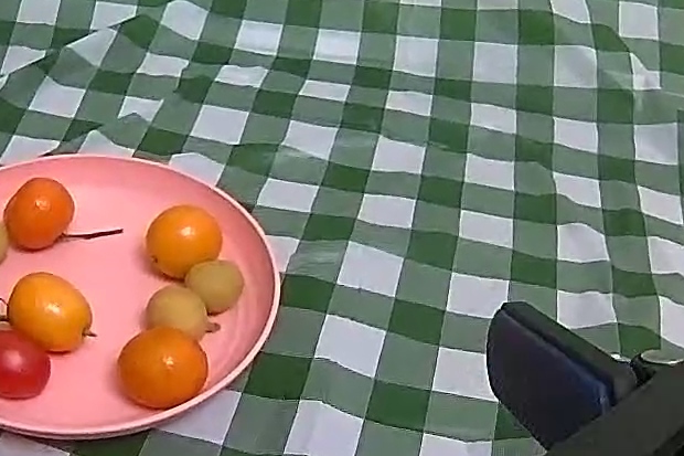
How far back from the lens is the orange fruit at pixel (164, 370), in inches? Approx. 13.8in
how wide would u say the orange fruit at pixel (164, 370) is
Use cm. Approx. 4.0cm
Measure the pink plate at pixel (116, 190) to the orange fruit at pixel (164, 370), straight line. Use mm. Approx. 152mm
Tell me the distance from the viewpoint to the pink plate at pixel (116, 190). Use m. Approx. 0.482m
